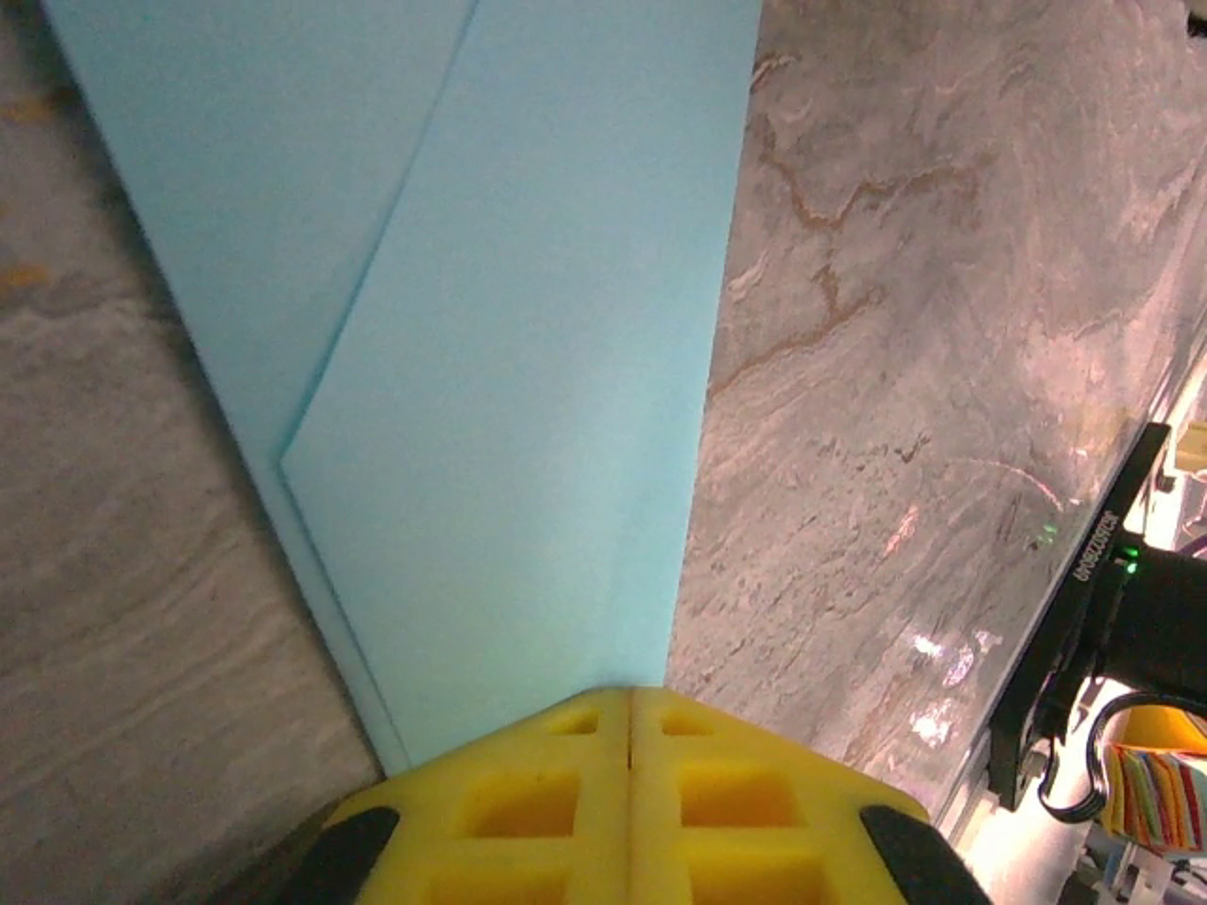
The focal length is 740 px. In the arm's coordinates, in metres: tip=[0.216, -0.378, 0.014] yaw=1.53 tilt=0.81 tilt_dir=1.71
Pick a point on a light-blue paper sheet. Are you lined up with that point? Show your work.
Light-blue paper sheet: at (434, 221)
Spot straight below the gripper: (611, 724)
Gap right in the image ~ -0.023 m
Gap up in the image ~ 0.062 m
Image right, in the arm's axes = (cos(yaw), sin(yaw)) = (cos(1.53), sin(1.53)) = (0.041, 0.999)
Image up, in the arm's axes = (-sin(yaw), cos(yaw)) = (-0.999, 0.041)
Move = gap right * image right + gap up * image up = -0.023 * (0.041, 0.999) + 0.062 * (-0.999, 0.041) = (-0.063, -0.020) m
Target = tip + move = (0.216, -0.378) + (-0.063, -0.020) = (0.153, -0.398) m
Length of the move = sqrt((-0.063)**2 + (-0.020)**2) = 0.066 m
Lined up (within 0.02 m)? 0.066 >= 0.02, so no
